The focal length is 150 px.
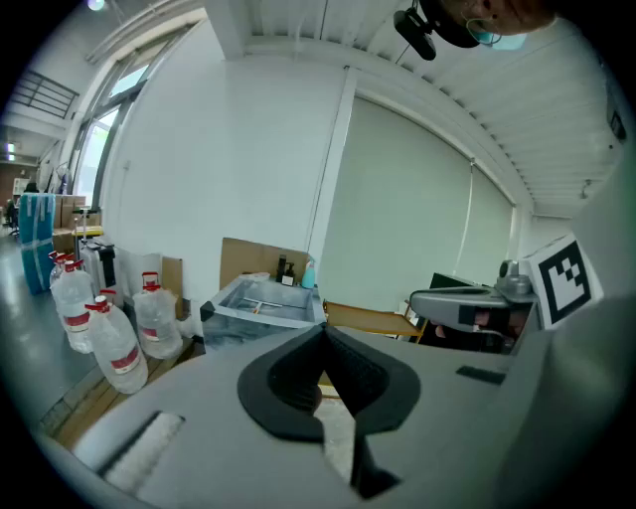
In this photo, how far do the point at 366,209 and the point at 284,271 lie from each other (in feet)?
2.816

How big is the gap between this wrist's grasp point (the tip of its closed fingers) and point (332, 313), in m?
0.912

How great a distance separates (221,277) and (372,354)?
1177mm

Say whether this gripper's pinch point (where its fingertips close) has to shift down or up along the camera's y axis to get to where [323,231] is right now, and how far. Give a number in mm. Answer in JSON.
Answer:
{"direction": "up", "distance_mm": 208}

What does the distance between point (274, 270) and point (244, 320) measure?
1.749 ft

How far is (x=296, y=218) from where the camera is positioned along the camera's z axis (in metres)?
0.989

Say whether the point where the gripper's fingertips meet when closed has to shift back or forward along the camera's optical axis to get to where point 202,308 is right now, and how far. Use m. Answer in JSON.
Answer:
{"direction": "forward", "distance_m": 0.351}

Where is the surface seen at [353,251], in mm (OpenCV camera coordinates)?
(295, -24, 1286)

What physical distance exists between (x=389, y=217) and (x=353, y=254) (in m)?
0.484

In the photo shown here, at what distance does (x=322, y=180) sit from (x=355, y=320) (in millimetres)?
962

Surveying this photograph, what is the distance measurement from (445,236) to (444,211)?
0.927 ft

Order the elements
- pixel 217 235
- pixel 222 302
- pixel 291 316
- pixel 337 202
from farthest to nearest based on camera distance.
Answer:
1. pixel 337 202
2. pixel 217 235
3. pixel 291 316
4. pixel 222 302

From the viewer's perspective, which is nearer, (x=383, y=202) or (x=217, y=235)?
(x=217, y=235)

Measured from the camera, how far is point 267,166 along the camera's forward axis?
0.902 metres

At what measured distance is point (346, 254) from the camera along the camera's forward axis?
1.284 meters

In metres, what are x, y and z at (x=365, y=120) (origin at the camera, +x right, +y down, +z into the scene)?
(0.425, -1.240, 1.092)

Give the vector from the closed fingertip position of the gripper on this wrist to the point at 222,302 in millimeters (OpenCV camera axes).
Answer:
(-425, 157, 451)

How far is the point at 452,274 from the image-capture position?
152.2cm

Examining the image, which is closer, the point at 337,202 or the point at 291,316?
the point at 291,316

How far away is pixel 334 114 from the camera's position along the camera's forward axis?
885mm

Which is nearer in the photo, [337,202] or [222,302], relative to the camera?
[222,302]

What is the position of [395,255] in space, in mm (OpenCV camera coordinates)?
(727, 21, 1354)

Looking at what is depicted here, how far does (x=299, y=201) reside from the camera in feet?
3.190

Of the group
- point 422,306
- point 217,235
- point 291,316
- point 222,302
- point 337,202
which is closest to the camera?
point 422,306

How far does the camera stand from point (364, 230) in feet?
4.155

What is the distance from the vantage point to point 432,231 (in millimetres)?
1374

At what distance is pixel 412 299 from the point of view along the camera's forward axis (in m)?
0.159
